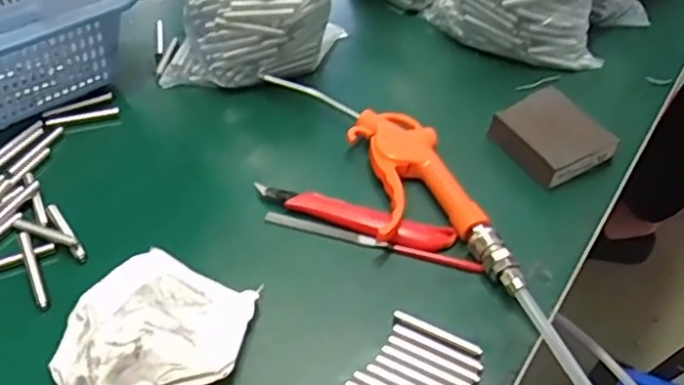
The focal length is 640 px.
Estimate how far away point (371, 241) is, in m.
0.451
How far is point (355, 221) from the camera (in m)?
0.457
